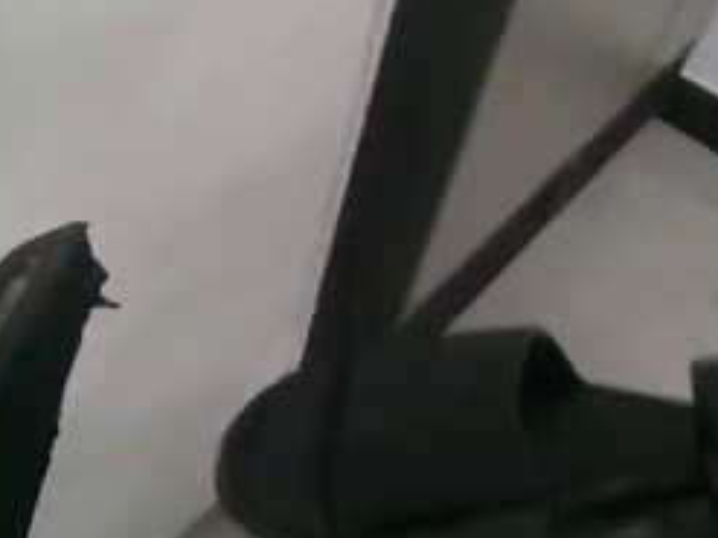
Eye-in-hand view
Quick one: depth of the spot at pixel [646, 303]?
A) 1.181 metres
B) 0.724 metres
A
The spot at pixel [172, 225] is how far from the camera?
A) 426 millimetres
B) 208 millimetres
A
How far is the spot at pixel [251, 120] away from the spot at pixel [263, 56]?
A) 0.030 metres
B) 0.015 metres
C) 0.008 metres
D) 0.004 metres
A
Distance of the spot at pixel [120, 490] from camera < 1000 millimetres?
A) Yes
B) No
A
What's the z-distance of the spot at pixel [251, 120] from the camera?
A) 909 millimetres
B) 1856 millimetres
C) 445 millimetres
C
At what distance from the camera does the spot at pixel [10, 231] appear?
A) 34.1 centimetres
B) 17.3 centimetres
A
